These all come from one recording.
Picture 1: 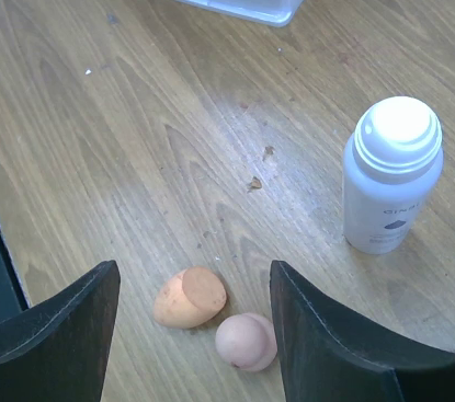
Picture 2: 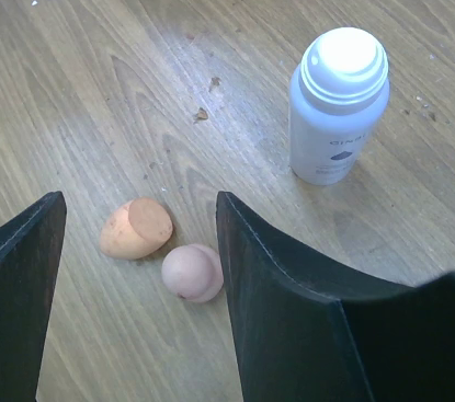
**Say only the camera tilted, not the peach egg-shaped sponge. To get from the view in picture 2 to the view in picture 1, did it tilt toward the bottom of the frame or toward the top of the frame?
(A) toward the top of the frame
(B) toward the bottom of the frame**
A

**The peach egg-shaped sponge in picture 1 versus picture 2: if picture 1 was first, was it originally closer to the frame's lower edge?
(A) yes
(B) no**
A

